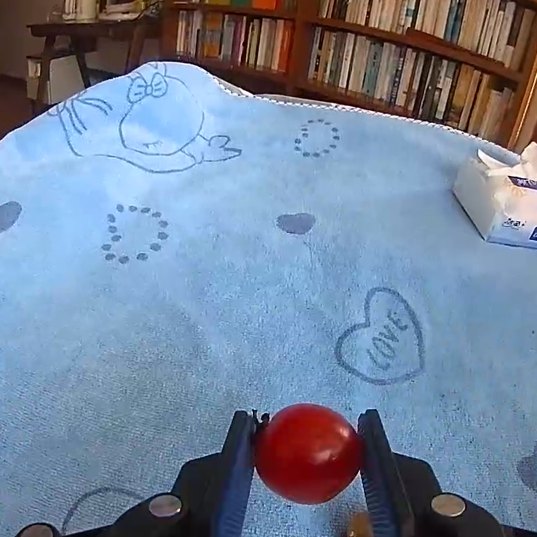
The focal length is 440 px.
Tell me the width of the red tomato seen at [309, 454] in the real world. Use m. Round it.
Around 0.03 m, I'd say.
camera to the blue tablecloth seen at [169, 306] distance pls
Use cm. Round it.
26 cm from the camera.
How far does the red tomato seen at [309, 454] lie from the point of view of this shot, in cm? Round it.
About 11 cm from the camera.
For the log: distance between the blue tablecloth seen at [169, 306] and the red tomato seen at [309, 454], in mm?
175 mm
